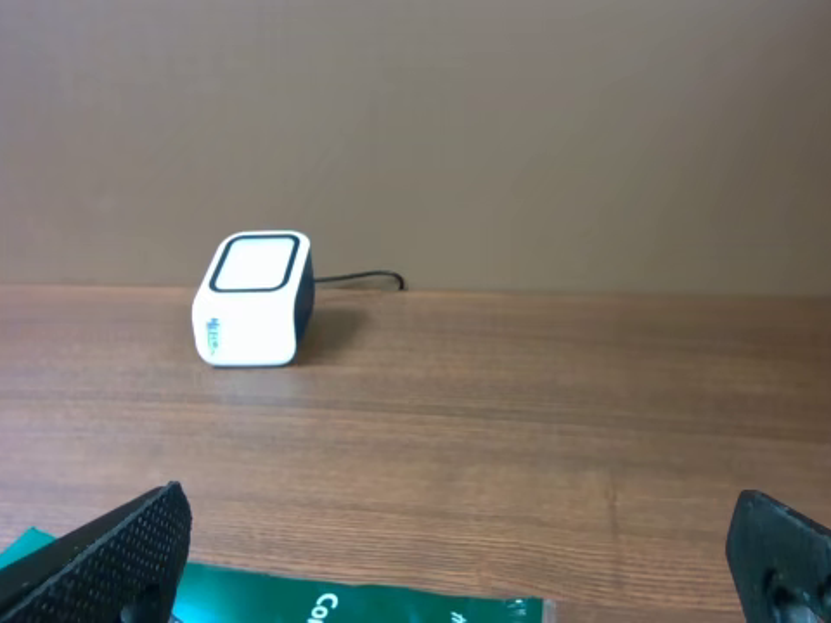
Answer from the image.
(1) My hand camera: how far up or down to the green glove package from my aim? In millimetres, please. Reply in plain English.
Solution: Around 176 mm down, I think.
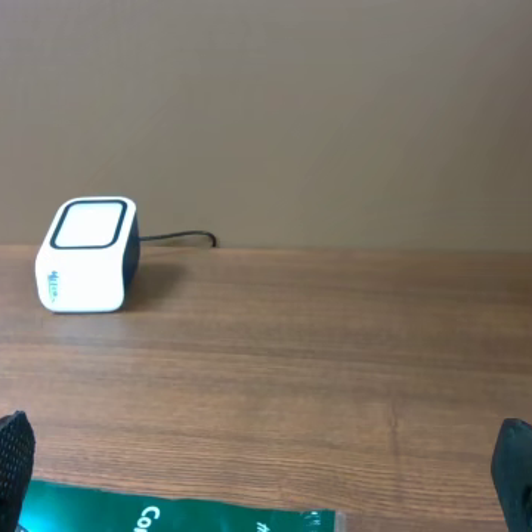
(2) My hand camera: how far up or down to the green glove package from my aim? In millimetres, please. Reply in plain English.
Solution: Around 176 mm down, I think.
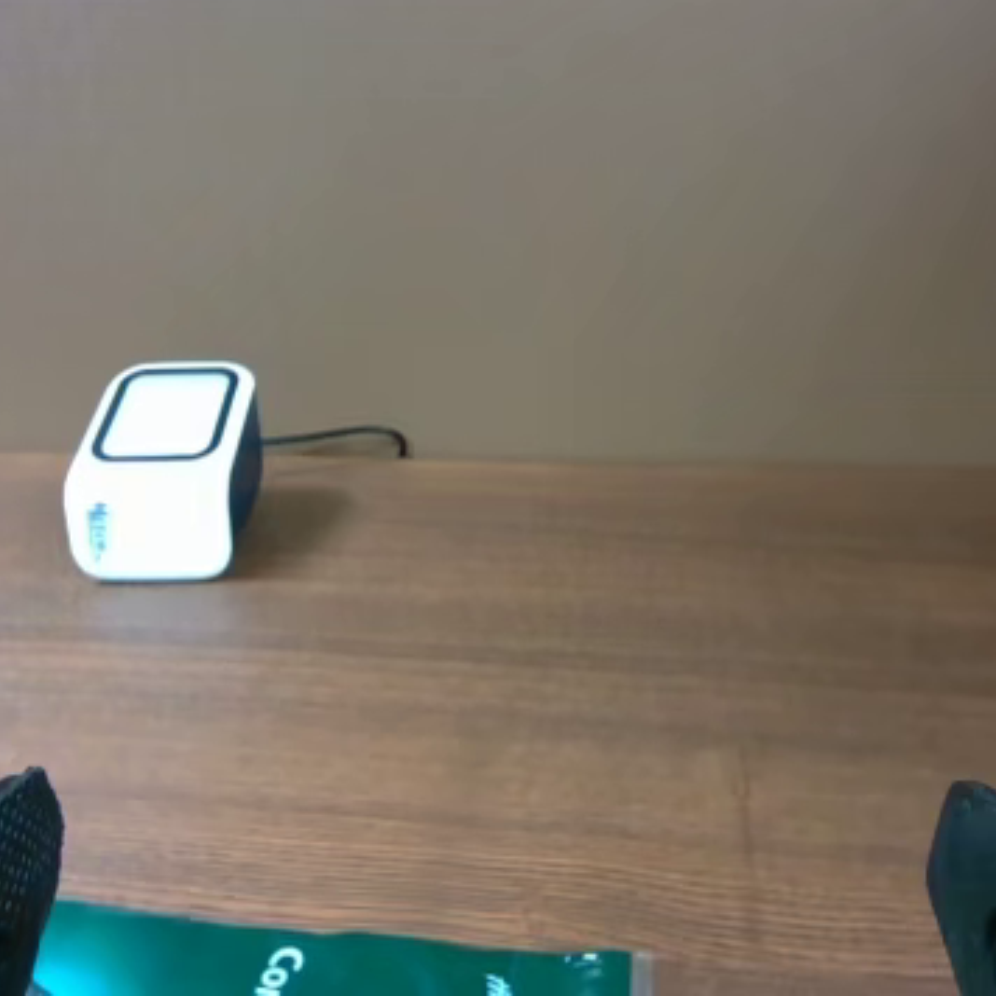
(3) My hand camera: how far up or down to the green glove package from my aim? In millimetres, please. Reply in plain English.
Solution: Around 176 mm down, I think.
